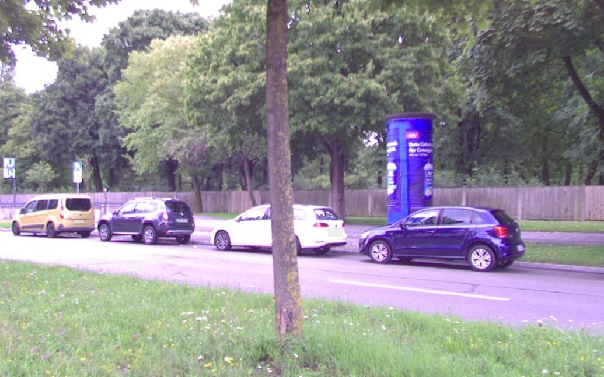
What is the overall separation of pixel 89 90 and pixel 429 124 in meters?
50.7

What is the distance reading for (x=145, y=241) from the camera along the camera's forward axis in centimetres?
2017

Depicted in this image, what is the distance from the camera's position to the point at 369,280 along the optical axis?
1110 cm

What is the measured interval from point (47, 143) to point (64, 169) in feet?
33.4

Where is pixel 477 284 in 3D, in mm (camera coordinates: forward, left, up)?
(10800, -3134, -1679)

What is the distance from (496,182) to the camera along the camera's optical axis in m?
34.9

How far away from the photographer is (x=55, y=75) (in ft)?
200

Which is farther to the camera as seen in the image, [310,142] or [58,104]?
[58,104]

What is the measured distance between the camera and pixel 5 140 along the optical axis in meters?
73.9

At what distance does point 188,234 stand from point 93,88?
162 ft

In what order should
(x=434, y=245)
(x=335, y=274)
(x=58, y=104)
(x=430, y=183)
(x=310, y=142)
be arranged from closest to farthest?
(x=335, y=274), (x=434, y=245), (x=430, y=183), (x=310, y=142), (x=58, y=104)

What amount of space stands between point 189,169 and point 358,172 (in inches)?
993

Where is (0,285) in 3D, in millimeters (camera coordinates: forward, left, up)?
(8470, 4570, -1429)

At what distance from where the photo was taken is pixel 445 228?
13.8 m

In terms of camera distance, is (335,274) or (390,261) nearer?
(335,274)

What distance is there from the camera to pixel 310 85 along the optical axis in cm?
2130

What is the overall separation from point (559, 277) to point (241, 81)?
45.6 ft

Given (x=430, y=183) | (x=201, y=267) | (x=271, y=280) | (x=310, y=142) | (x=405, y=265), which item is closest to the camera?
(x=271, y=280)

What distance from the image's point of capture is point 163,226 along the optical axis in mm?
19855

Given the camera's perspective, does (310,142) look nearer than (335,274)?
No

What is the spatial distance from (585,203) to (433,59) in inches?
479

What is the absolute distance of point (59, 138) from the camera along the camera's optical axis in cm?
6035

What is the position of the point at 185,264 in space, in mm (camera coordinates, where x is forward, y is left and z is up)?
(13463, 2736, -1743)
